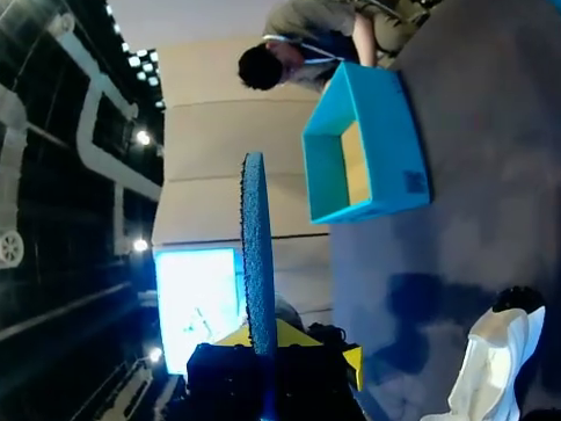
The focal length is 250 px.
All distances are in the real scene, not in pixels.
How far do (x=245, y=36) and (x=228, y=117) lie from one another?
1.06 meters

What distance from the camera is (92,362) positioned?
2746 millimetres

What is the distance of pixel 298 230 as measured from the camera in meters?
2.04

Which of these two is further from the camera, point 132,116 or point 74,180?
point 132,116

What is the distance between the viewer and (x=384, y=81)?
432 mm

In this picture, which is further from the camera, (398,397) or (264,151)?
(264,151)

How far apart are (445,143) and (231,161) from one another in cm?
213.9

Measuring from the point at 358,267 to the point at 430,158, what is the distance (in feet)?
1.42

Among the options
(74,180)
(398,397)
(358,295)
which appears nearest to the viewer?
(398,397)

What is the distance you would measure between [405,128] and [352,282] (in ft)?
1.73

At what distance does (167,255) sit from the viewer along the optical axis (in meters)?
1.76

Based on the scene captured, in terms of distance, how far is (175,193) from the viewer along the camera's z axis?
2166 mm

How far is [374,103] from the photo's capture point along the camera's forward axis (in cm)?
41.4

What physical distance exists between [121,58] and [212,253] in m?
4.42

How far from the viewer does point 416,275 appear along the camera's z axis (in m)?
0.45

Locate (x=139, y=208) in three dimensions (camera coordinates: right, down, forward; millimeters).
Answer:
(-3255, -108, 5006)

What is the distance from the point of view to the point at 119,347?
12.005 ft

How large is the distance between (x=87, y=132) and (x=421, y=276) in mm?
5153

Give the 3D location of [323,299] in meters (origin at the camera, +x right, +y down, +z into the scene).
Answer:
(0.395, 0.788, 2.053)

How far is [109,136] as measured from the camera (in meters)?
4.06

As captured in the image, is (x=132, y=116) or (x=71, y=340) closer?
(x=71, y=340)

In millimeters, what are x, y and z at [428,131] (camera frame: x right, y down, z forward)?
(284, -156, 391)

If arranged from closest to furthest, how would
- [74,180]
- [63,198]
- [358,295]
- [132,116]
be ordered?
[358,295], [63,198], [74,180], [132,116]
